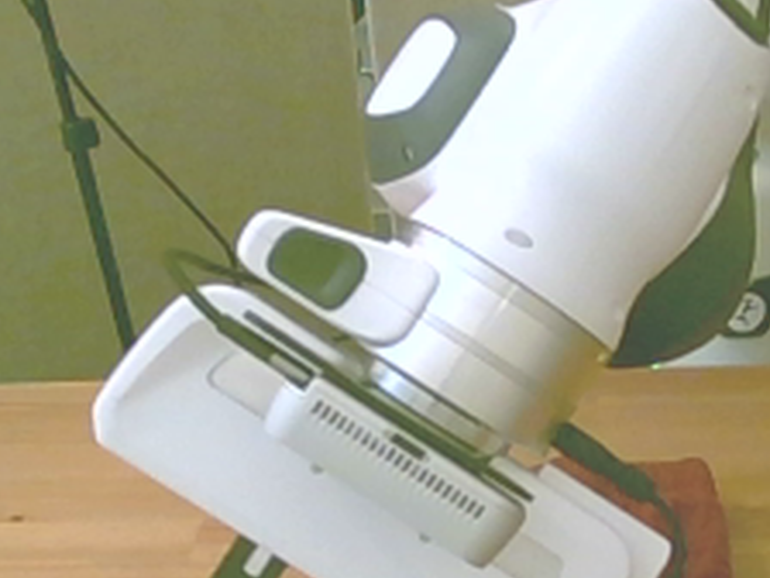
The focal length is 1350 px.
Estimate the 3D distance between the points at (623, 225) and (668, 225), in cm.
2.2
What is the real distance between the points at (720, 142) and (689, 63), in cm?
3.4
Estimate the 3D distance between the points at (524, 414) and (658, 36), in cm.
13.6
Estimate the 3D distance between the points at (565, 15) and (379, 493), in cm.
18.0
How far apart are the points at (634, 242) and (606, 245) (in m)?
0.011
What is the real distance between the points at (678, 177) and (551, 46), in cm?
6.3
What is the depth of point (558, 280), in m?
0.463
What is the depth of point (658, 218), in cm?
47.4
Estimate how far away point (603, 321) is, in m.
0.484
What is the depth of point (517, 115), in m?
0.462
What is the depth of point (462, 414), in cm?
47.6
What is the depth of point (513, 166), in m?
0.461
